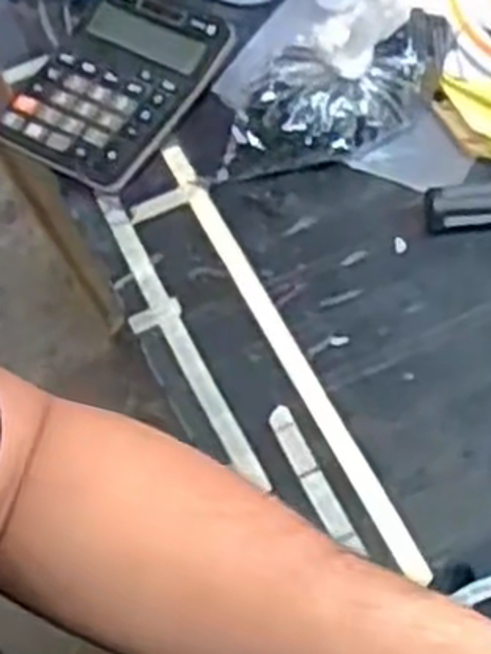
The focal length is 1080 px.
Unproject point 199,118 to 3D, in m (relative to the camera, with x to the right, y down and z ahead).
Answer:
(-0.028, -0.131, 0.726)

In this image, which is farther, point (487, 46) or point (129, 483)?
point (487, 46)

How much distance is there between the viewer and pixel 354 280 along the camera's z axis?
25.59 inches

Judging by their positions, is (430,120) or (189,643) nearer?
(189,643)

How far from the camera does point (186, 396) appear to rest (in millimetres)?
619

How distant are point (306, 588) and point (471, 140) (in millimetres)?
392

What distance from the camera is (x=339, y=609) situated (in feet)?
1.26

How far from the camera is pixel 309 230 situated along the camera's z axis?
2.215ft

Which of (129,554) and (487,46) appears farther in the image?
(487,46)

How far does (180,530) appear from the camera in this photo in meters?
0.41

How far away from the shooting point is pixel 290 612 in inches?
15.43

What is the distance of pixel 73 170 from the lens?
0.71 m

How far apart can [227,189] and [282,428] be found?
18.0 centimetres

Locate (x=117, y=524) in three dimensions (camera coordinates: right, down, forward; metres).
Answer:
(-0.050, 0.077, 0.424)

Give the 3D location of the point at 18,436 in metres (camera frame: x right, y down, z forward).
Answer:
(-0.095, 0.046, 0.462)

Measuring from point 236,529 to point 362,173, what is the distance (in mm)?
346

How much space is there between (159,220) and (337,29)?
155 mm

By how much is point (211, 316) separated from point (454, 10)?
0.27m

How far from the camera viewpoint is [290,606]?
392 mm

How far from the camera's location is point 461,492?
0.56m

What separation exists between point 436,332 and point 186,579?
0.874ft
